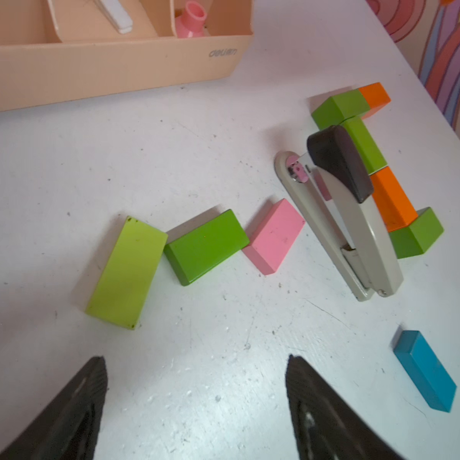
Question: Is the separation between the blue block and the tool tip below 60 centimetres?
A: Yes
B: No
Answer: A

